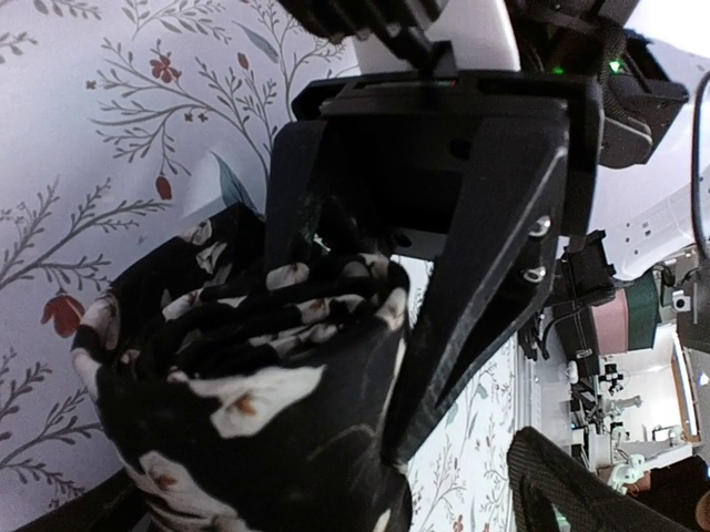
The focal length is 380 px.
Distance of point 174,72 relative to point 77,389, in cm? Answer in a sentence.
The 3D distance between point 77,389 and point 174,72 comes to 12 cm.
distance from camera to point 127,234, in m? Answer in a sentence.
The estimated depth of point 127,234 from the camera is 0.10 m.
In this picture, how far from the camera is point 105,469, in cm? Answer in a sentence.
Point 105,469 appears at a camera distance of 7 cm.
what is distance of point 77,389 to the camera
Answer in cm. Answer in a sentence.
The z-distance from the camera to point 77,389 is 8 cm.
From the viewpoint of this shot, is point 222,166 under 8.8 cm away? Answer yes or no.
No
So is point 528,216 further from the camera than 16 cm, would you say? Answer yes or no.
No
